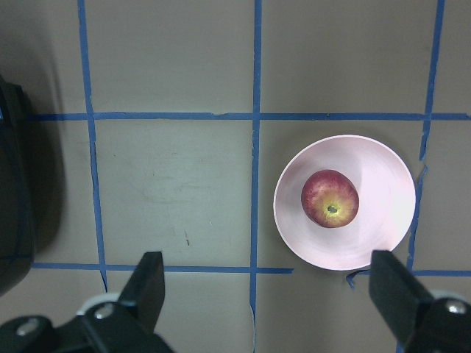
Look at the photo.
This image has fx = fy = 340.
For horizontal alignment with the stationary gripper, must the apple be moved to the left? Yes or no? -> yes
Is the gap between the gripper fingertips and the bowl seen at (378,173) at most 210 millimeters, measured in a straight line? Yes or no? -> no
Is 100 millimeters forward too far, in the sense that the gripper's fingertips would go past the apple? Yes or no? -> no
